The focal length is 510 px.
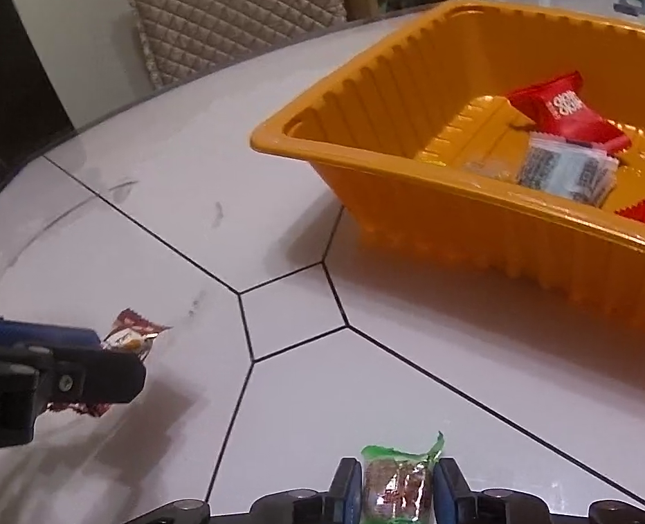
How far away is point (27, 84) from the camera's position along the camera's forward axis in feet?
7.828

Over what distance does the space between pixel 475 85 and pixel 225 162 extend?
0.591ft

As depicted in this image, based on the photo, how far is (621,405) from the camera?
6.45 inches

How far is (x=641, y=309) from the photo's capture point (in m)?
0.172

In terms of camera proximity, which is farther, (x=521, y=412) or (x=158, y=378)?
(x=158, y=378)

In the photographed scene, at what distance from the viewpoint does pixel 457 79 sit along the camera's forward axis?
1.057 ft

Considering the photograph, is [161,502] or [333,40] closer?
[161,502]

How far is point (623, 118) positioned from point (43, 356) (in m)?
0.331

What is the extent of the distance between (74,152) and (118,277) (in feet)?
0.816

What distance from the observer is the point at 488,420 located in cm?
17.6

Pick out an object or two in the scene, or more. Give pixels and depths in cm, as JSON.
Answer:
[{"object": "ribbed orange plastic tray", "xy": [606, 284], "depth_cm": 17.4}, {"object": "red snack packet", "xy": [565, 114], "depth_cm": 25.8}]

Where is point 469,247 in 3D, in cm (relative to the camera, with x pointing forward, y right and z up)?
(21.5, 6.2, 0.7)

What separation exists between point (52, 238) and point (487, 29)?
1.135ft

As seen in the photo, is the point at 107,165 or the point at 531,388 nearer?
the point at 531,388

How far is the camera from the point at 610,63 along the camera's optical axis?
0.271 meters

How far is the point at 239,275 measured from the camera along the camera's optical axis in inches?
10.51

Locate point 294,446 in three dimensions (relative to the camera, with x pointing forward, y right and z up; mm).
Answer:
(190, -12, -70)

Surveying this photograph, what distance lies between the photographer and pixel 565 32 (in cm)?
28.2
